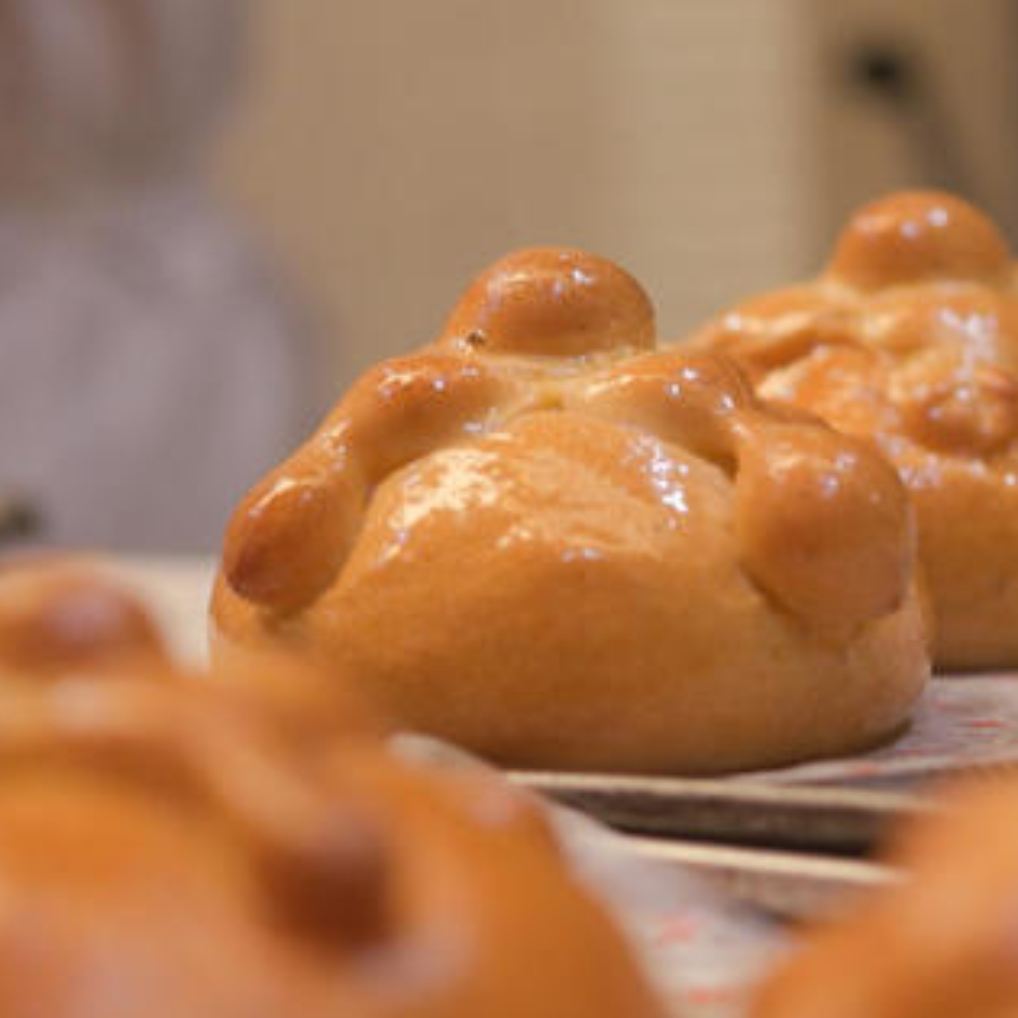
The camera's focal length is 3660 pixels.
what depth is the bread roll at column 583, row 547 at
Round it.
73 centimeters
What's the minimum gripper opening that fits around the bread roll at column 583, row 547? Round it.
13 centimeters
